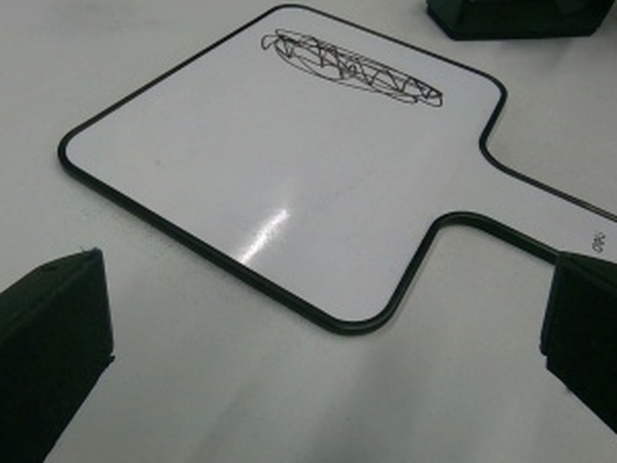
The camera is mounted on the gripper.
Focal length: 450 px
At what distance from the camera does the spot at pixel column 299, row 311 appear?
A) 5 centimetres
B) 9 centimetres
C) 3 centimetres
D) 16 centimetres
D
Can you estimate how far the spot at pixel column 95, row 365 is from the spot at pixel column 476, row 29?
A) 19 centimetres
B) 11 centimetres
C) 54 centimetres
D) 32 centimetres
D
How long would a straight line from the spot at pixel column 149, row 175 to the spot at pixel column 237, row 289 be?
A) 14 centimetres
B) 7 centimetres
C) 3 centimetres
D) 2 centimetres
B
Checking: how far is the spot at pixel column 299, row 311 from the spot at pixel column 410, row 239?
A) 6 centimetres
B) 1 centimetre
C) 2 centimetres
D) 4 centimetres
A
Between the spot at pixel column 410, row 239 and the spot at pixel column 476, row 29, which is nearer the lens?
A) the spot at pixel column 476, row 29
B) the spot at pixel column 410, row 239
B
